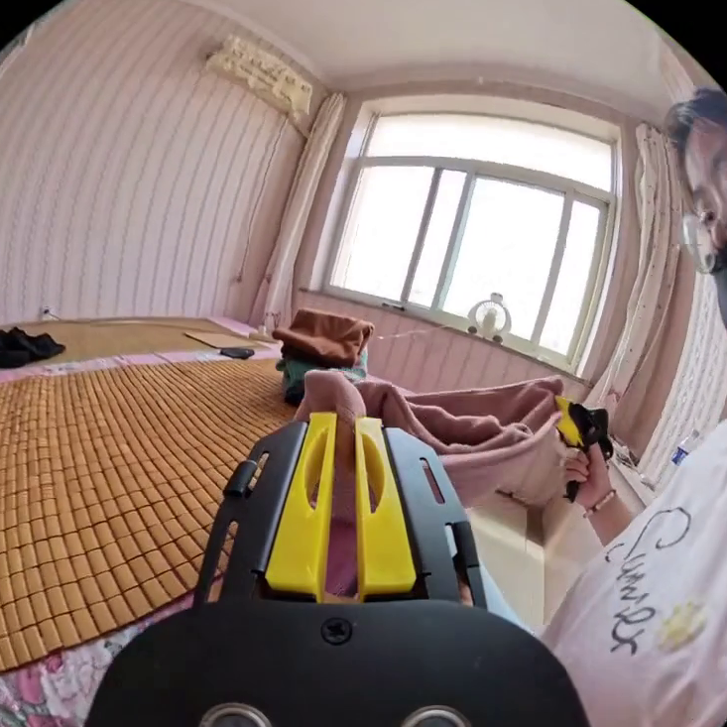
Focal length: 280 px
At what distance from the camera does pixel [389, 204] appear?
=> approximately 2.39 meters
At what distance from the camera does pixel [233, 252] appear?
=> approximately 2.26 meters
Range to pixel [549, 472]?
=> approximately 1.65 meters
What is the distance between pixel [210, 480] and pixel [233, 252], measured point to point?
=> approximately 2.36 meters
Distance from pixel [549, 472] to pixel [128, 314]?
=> approximately 3.30 meters
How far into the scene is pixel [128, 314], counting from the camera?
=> approximately 1.61 meters
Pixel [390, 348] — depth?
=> approximately 2.16 meters
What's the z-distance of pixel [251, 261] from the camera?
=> approximately 2.44 meters
